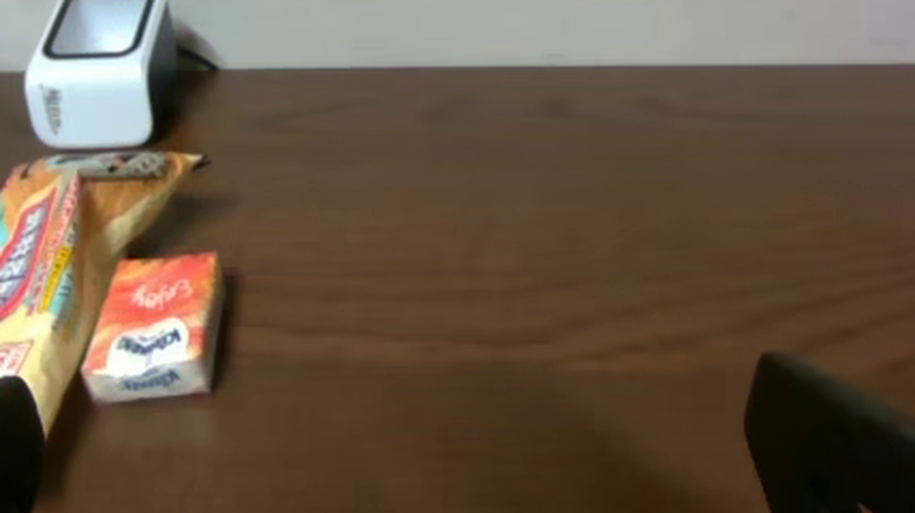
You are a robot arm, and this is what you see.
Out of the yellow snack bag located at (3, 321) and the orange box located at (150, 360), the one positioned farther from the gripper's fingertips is the yellow snack bag.
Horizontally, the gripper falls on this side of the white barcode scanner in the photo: right
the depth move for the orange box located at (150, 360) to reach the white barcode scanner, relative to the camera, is farther
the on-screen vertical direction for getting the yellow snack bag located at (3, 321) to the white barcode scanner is up
